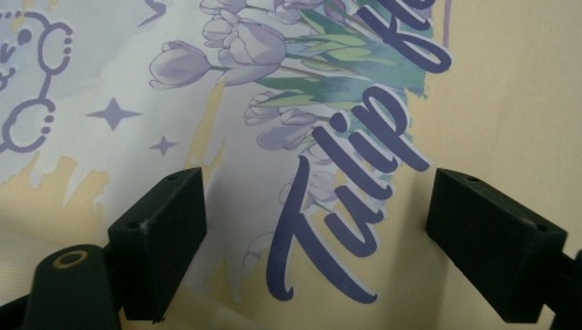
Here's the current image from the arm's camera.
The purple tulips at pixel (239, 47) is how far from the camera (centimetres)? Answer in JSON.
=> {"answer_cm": 12.5}
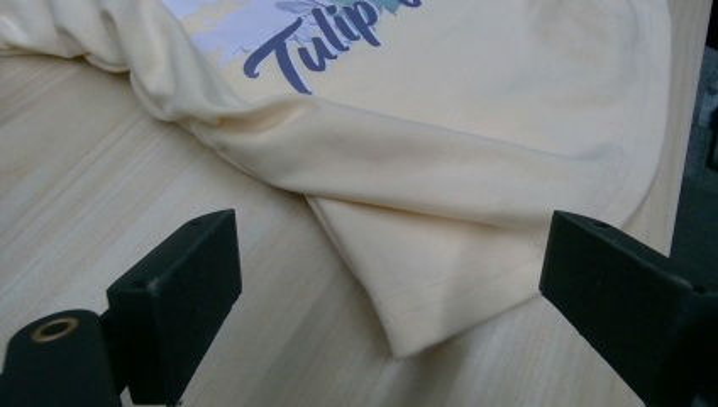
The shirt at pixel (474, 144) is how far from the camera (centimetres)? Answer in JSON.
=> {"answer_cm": 15.0}
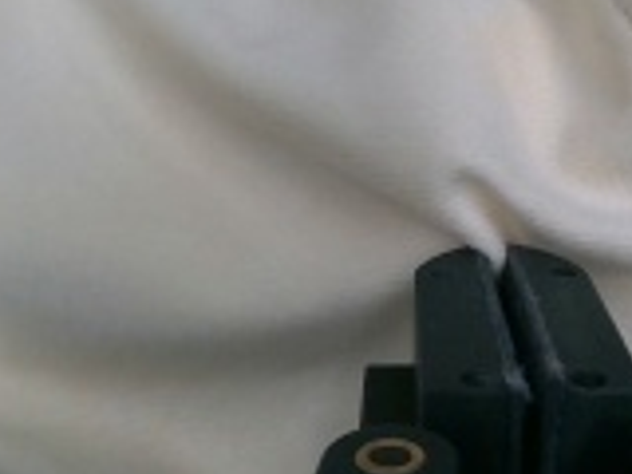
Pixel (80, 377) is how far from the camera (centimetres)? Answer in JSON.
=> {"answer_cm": 14.6}
